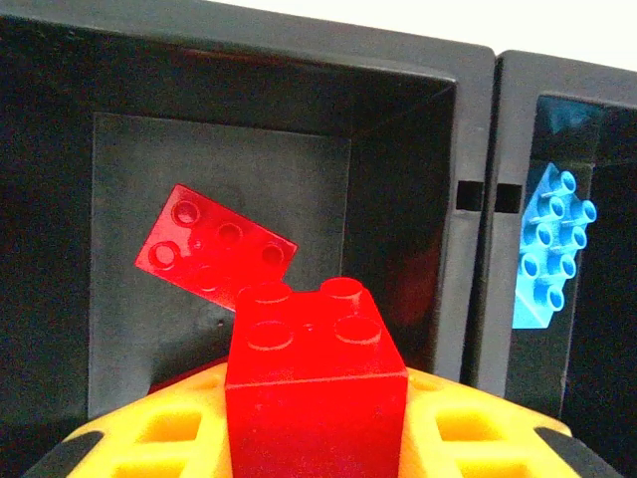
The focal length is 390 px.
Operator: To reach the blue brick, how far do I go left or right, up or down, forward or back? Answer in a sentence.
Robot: Relative to the gripper's fingertips, the blue brick is positioned 93 millimeters to the right, 15 millimeters up and 69 millimeters forward.
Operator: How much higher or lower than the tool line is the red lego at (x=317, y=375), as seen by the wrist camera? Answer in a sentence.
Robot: In the wrist view, the vertical jog that puts the tool tip in line with the red lego at (x=317, y=375) is 24 millimeters up.
